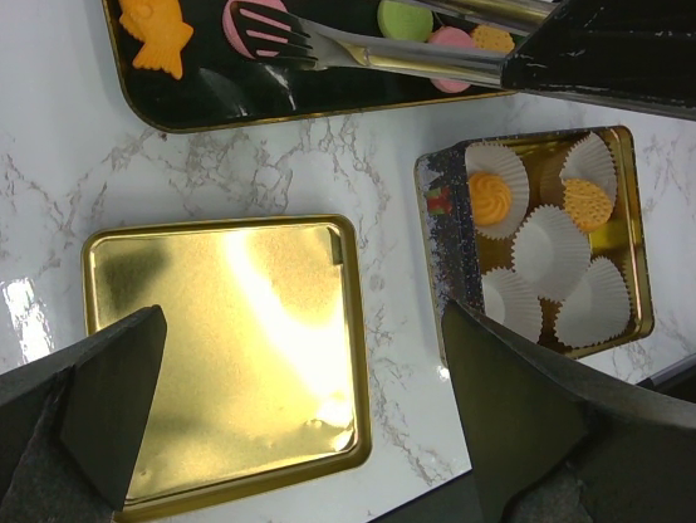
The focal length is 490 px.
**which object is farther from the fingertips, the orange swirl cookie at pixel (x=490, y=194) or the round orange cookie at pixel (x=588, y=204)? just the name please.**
the round orange cookie

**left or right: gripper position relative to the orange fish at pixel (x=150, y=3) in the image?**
right

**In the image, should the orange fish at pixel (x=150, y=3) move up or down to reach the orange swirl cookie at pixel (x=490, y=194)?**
down

